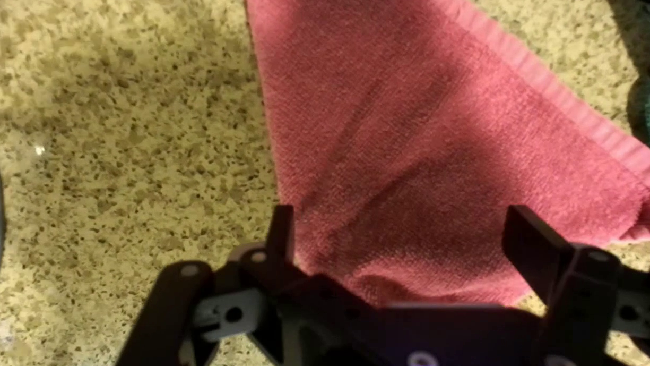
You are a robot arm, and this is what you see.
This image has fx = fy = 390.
**The spot at pixel <382, 320> is it farther from camera than the spot at pixel <159, 101>? Write 1 for yes and 0 for no.**
0

**Is the spot at pixel <511, 28> in excess of 80 millimetres from the lens? Write 1 for yes and 0 for no.**
1

**I'm wondering how far the spot at pixel <159, 101> is from the spot at pixel <382, 320>.**
159 millimetres.

**In this picture, how far from the camera is the spot at pixel <557, 21>?**
197 millimetres.

**Depth estimate for the spot at pixel <28, 182>, please.**
194 millimetres.

**What is the distance between the spot at pixel <28, 182> and the spot at pixel <81, 74>, measured point to point?**
60 millimetres.

